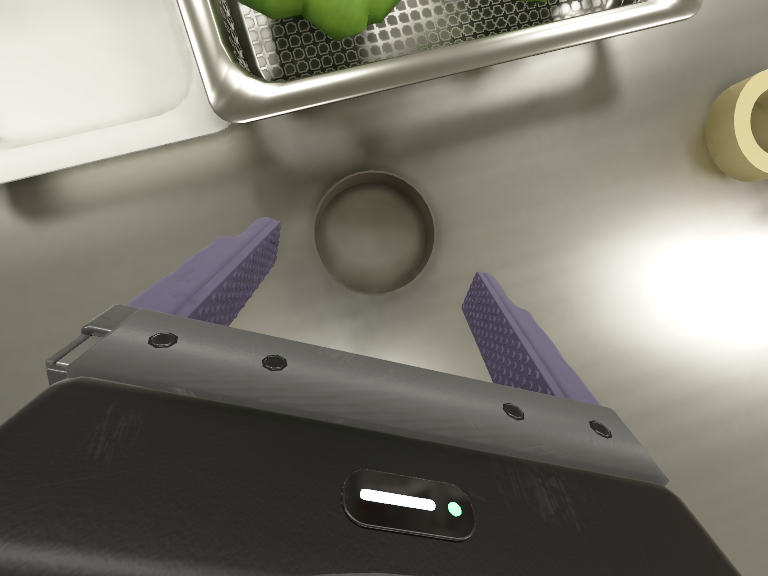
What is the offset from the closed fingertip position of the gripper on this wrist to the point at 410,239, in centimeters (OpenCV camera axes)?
(2.3, -2.4, 6.4)

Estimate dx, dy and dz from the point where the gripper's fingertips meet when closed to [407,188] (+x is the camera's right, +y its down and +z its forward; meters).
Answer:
(0.020, -0.056, 0.047)

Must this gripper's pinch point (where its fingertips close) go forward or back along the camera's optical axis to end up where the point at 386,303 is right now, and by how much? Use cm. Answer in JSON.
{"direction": "forward", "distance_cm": 6.4}

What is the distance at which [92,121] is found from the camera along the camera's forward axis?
0.220 metres

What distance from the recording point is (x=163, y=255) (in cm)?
22.9

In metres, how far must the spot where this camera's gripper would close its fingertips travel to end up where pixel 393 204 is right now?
0.079

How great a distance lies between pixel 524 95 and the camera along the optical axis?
0.257m

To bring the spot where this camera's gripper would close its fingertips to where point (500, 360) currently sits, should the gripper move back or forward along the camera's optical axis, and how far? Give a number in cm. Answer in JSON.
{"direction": "back", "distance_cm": 4.8}

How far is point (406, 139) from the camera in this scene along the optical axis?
0.809 ft

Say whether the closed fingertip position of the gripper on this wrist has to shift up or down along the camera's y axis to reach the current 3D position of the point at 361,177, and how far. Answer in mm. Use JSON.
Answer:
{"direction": "up", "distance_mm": 62}

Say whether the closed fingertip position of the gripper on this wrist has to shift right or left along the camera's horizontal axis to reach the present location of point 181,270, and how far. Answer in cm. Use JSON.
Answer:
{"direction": "left", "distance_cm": 5.9}

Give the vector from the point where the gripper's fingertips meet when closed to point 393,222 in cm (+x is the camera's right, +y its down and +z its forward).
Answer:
(1.1, -3.6, 6.2)

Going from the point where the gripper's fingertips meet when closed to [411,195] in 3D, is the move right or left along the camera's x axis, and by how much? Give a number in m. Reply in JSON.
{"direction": "right", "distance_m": 0.023}

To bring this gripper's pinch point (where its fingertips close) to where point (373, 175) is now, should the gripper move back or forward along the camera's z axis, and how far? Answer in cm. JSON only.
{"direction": "forward", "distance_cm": 4.1}

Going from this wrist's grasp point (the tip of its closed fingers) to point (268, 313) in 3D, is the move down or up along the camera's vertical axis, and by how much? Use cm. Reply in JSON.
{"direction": "down", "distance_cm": 2.9}

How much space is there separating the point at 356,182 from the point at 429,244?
2.60 inches

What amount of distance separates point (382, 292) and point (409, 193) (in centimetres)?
7.1

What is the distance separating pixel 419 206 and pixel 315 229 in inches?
2.90

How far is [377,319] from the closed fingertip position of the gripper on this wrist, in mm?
72

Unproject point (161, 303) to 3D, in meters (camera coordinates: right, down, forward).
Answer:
(-0.058, 0.004, 0.090)
